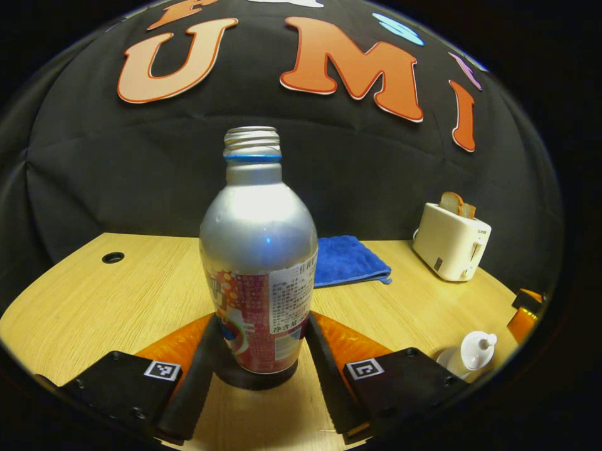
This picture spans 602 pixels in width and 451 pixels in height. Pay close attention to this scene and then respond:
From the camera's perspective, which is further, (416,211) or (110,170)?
(416,211)

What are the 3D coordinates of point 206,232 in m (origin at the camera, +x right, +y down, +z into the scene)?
(-0.040, 0.003, 0.079)

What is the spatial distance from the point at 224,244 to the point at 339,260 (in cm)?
25.8

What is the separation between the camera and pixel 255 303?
8.2 cm

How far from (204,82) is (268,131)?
0.236 m

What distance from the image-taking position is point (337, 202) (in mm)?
338

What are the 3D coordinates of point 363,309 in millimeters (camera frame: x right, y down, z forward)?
(84, 119, 227)

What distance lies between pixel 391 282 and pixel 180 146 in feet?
1.317

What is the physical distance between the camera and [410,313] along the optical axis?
223 millimetres

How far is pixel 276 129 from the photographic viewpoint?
25.0 cm

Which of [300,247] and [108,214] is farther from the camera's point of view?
[108,214]

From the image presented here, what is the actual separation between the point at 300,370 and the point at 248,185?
0.183 m

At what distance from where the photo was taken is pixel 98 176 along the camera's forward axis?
7.95 inches

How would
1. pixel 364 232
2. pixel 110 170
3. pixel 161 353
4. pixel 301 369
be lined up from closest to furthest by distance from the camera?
pixel 161 353
pixel 301 369
pixel 110 170
pixel 364 232

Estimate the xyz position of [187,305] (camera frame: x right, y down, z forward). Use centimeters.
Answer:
(-13.1, 11.0, 19.2)

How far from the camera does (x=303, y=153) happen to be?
278mm

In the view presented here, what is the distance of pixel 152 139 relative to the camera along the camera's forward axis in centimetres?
21.0

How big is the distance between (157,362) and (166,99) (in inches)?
13.10

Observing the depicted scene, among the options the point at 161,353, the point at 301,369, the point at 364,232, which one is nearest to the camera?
the point at 161,353

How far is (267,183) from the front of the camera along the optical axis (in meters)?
0.083

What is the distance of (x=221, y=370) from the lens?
11.2 cm

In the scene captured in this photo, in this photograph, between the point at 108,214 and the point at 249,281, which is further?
the point at 108,214

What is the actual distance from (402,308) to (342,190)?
0.752 feet
